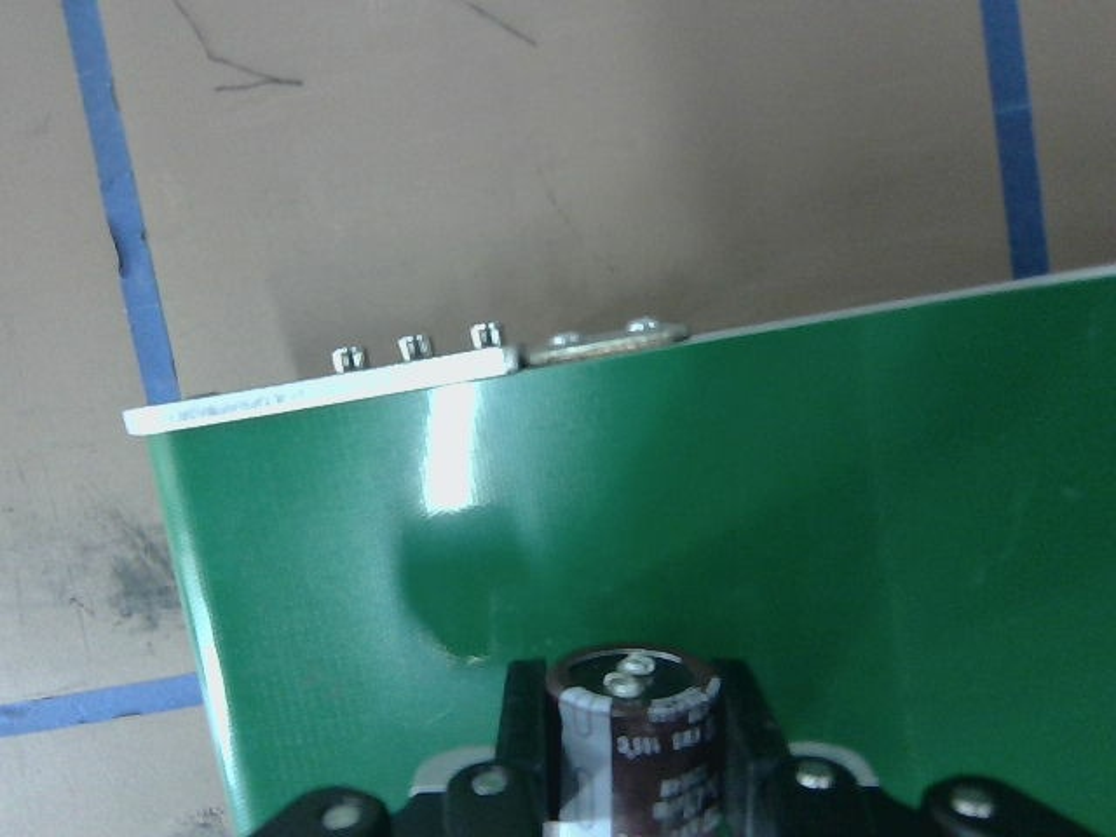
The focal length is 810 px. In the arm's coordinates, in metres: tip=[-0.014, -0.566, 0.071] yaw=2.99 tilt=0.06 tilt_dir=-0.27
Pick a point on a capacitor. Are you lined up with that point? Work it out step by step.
Capacitor: pixel (632, 729)
Where the gripper would land: (625, 711)
Gap right in the image ≈ 0.000 m
Gap up in the image ≈ 0.010 m (measured in the arm's xy plane; from this camera angle, the point appears below the landing spot)
Image right, in the arm's axes = (cos(yaw), sin(yaw)) = (cos(2.99), sin(2.99)) = (-0.989, 0.151)
Image up, in the arm's axes = (-sin(yaw), cos(yaw)) = (-0.151, -0.989)
Move = gap right × image right + gap up × image up = 0.000 × (-0.989, 0.151) + 0.010 × (-0.151, -0.989) = (-0.002, -0.010) m
New position = tip + move = (-0.014, -0.566) + (-0.002, -0.010) = (-0.016, -0.576) m
Distance to move = √((-0.002)² + (-0.010)²) = 0.010 m
Lined up (within 0.02 m)? 0.010 < 0.02, so yes
